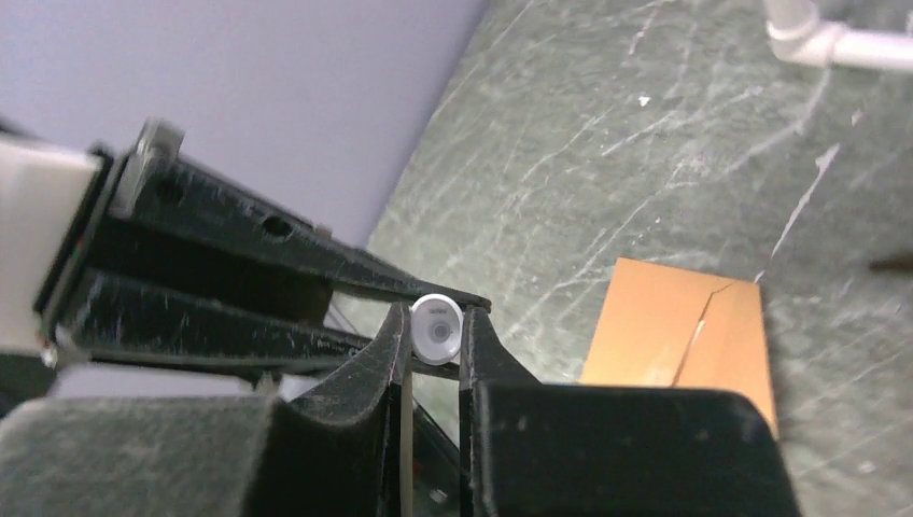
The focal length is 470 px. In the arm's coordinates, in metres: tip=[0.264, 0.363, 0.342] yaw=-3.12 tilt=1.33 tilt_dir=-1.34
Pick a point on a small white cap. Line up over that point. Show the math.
Small white cap: at (435, 309)
Spot straight below the gripper: (446, 315)
Gap right in the image ≈ -0.002 m
Gap up in the image ≈ 0.001 m
Image right, in the arm's axes = (cos(yaw), sin(yaw)) = (cos(-3.12), sin(-3.12)) = (-1.000, -0.022)
Image up, in the arm's axes = (-sin(yaw), cos(yaw)) = (0.022, -1.000)
Move = gap right × image right + gap up × image up = -0.002 × (-1.000, -0.022) + 0.001 × (0.022, -1.000) = (0.002, -0.001) m
Target = tip + move = (0.264, 0.363) + (0.002, -0.001) = (0.266, 0.362) m
Length of the move = √(0.002² + (-0.001)²) = 0.002 m
Lined up to begin with (within 0.02 m)? 0.002 < 0.02, so yes
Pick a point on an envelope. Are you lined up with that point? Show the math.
Envelope: at (679, 327)
Spot straight below the gripper: (446, 315)
Gap right in the image ≈ -0.024 m, ignoring height (the point only appears right of the landing spot because of the viewpoint)
Gap up in the image ≈ 0.056 m, ignoring height (the point only appears below the landing spot because of the viewpoint)
Image right, in the arm's axes = (cos(yaw), sin(yaw)) = (cos(-3.12), sin(-3.12)) = (-1.000, -0.022)
Image up, in the arm's axes = (-sin(yaw), cos(yaw)) = (0.022, -1.000)
Move = gap right × image right + gap up × image up = -0.024 × (-1.000, -0.022) + 0.056 × (0.022, -1.000) = (0.025, -0.055) m
Target = tip + move = (0.264, 0.363) + (0.025, -0.055) = (0.289, 0.308) m
Length of the move = √(0.025² + (-0.055)²) = 0.060 m
Lined up (within 0.02 m)? 0.060 ≥ 0.02, so no
